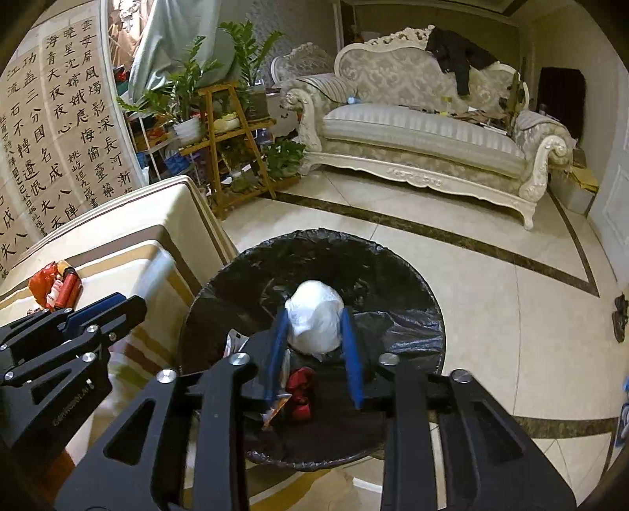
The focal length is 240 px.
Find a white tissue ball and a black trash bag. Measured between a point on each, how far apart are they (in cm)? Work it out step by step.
White tissue ball: at (315, 306), depth ≈ 11.0 cm
Black trash bag: at (398, 316), depth ≈ 23.5 cm
Difference across the image ≈ 9.5 cm
Depth difference = 23.5 - 11.0 = 12.5 cm
Distance = sqrt(difference across the image^2 + depth difference^2) = sqrt(9.5^2 + 12.5^2) = 15.7 cm
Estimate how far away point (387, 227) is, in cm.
119.8
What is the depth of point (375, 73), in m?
1.494
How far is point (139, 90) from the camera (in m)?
0.810
